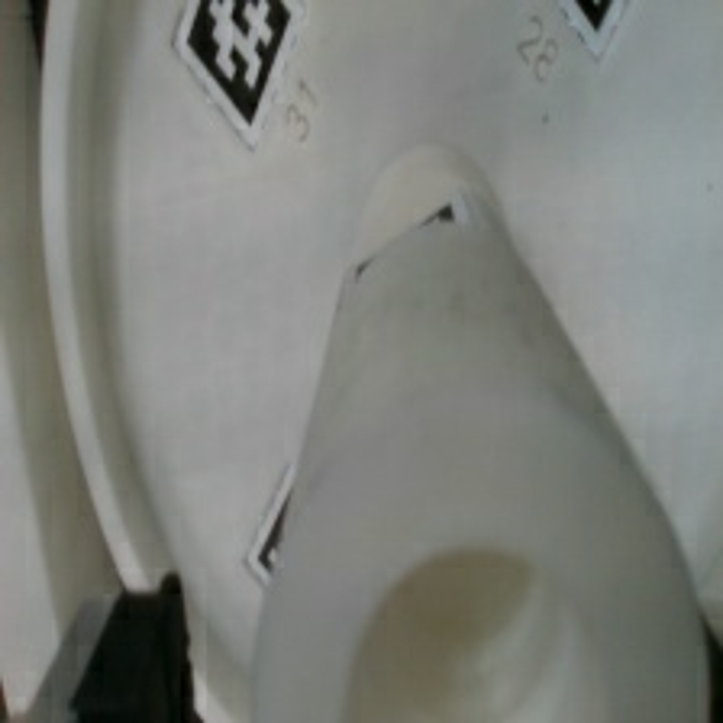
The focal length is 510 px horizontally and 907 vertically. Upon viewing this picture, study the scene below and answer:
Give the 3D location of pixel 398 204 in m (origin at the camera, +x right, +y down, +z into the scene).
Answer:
(0.007, -0.020, 0.118)

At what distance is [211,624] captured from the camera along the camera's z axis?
6.28 inches

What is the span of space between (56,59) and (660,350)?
0.16m

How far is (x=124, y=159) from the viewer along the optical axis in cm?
13.5

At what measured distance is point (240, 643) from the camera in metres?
0.16

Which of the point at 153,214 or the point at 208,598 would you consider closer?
the point at 153,214

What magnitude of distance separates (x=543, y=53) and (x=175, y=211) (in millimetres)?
98

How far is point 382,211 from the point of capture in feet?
0.40

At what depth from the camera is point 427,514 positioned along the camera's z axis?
0.140ft

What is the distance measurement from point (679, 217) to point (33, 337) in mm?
167

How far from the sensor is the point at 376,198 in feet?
0.43

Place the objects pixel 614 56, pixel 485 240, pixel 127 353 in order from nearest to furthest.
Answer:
1. pixel 485 240
2. pixel 614 56
3. pixel 127 353

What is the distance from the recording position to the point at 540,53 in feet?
0.41

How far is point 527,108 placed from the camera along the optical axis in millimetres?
128

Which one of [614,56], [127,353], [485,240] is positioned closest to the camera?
[485,240]

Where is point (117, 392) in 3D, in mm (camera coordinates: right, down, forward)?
(-70, 6, 145)

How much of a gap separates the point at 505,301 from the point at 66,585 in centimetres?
13.9

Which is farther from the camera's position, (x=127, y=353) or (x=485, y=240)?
(x=127, y=353)

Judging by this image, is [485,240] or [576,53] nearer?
[485,240]

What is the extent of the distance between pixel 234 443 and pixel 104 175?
53 millimetres

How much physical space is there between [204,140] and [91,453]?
2.26 inches

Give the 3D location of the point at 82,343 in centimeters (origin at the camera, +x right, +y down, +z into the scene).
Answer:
(-7.5, -0.2, 13.5)

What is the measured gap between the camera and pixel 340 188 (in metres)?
0.13
